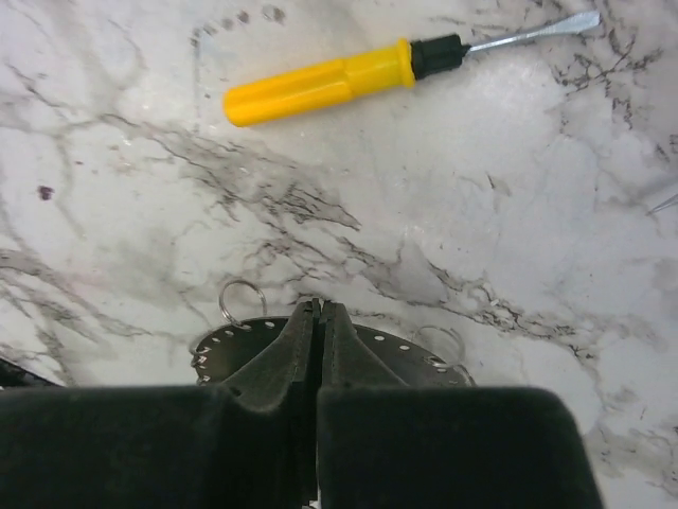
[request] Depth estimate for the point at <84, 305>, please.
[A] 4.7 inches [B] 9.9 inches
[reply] B
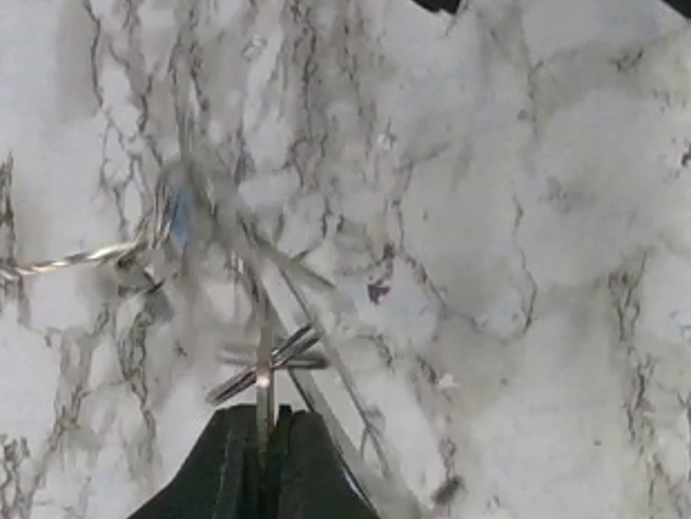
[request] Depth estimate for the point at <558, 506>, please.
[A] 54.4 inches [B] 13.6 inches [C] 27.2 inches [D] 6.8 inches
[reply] B
